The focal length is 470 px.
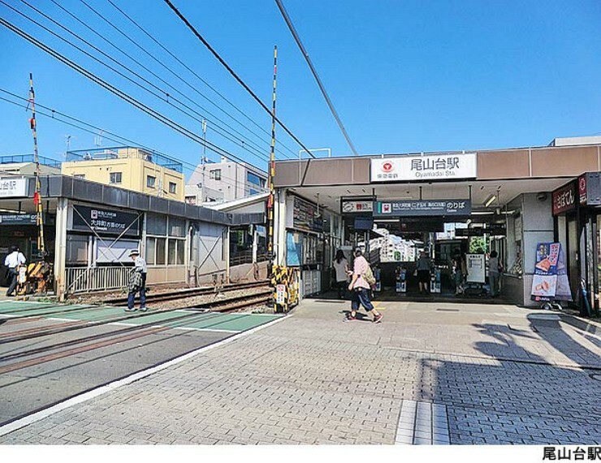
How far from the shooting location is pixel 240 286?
24.2m

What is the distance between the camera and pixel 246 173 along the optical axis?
223ft

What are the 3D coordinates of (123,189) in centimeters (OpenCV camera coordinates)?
(-678, -160, 1800)

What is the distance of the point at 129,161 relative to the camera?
45625 millimetres

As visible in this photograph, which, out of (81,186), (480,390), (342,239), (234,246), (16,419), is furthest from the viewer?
(234,246)

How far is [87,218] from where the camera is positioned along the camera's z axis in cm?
1645

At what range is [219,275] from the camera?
25562 mm

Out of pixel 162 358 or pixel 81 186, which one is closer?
pixel 162 358

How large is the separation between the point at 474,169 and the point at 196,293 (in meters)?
12.1

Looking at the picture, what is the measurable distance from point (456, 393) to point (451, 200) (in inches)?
313

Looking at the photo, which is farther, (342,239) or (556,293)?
(342,239)

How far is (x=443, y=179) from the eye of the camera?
12.1m

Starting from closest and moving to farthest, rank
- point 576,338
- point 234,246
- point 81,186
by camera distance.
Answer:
point 576,338, point 81,186, point 234,246

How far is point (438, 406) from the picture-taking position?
5113 millimetres

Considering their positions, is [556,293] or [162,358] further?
[556,293]

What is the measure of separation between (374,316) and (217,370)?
5723mm

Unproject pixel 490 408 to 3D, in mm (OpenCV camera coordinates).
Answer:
(2050, 1910, 5051)

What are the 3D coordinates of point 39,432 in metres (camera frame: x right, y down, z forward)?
(-2.30, 1.77, 4.13)

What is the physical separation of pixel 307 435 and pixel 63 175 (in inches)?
554

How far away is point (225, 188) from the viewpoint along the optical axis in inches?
2598

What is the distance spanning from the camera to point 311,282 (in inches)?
657

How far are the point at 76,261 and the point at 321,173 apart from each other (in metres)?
9.32

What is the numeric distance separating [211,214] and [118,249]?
6739 millimetres
